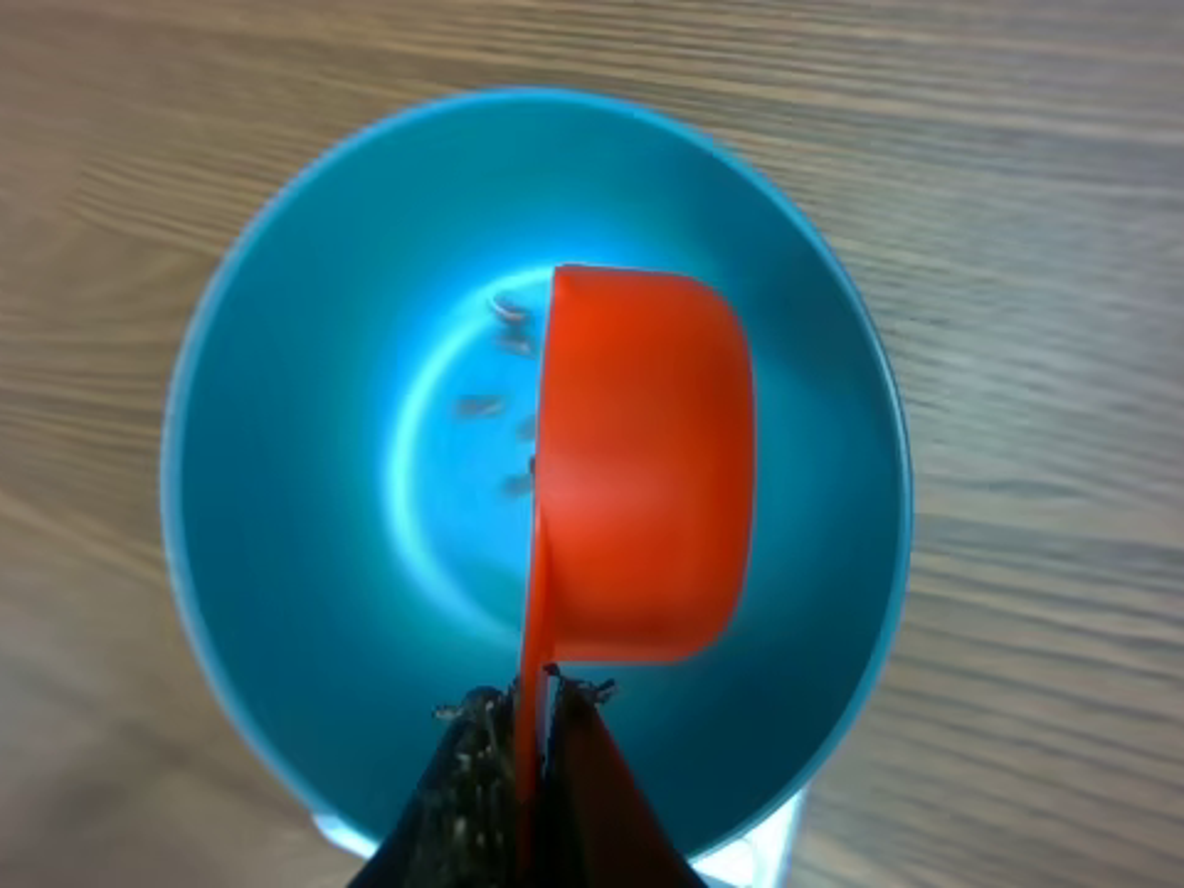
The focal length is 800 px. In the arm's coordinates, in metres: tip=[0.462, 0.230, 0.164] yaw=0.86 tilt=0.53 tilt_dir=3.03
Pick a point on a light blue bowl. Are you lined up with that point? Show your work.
Light blue bowl: pixel (349, 526)
Spot straight below the gripper: (715, 553)
Gap right in the image ≈ -0.098 m
Gap up in the image ≈ 0.009 m
Image right, in the arm's axes = (cos(yaw), sin(yaw)) = (cos(0.86), sin(0.86)) = (0.652, 0.758)
Image up, in the arm's axes = (-sin(yaw), cos(yaw)) = (-0.758, 0.652)
Move = gap right · image right + gap up · image up = -0.098 · (0.652, 0.758) + 0.009 · (-0.758, 0.652) = (-0.071, -0.068) m
New position = tip + move = (0.462, 0.230) + (-0.071, -0.068) = (0.391, 0.162) m
Distance to move = √((-0.071)² + (-0.068)²) = 0.098 m
Lined up (within 0.02 m)? 0.098 ≥ 0.02, so no
